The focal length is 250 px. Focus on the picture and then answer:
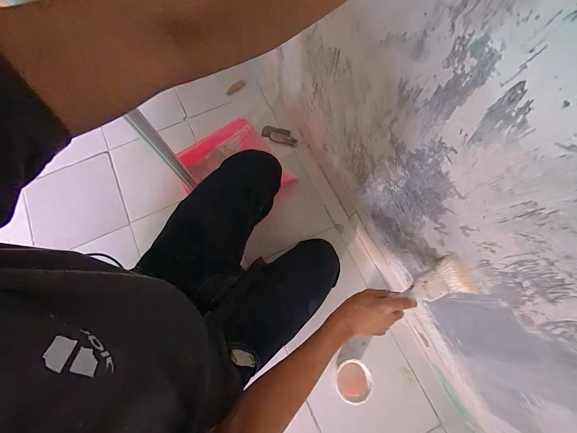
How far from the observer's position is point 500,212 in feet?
1.011

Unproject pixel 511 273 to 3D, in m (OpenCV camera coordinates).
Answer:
(0.299, 0.076, 0.330)

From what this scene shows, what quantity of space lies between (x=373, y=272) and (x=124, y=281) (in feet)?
2.137

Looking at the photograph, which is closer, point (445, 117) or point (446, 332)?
point (445, 117)

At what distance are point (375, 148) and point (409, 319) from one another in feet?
1.606

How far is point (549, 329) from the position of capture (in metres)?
0.314

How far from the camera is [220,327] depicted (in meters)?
0.431

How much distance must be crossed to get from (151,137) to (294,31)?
42.8 centimetres

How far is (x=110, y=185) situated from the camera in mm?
869

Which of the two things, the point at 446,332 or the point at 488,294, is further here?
the point at 446,332

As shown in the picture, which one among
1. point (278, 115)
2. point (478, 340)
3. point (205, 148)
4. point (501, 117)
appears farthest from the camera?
point (278, 115)

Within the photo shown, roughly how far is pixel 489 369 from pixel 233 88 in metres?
1.075

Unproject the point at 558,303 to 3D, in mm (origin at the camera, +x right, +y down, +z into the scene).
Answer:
(318, 102, 290)

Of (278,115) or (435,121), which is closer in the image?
(435,121)

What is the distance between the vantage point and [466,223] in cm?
36.5

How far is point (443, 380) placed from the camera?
658mm

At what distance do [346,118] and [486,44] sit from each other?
0.293 metres

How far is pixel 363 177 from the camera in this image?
1.963 feet

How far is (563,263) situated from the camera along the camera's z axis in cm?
26.7

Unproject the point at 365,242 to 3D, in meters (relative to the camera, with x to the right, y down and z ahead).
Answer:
(0.242, 0.081, 0.777)

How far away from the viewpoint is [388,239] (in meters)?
0.625

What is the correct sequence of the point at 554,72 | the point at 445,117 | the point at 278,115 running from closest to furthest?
the point at 554,72 < the point at 445,117 < the point at 278,115

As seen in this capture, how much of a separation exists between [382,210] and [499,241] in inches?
10.55
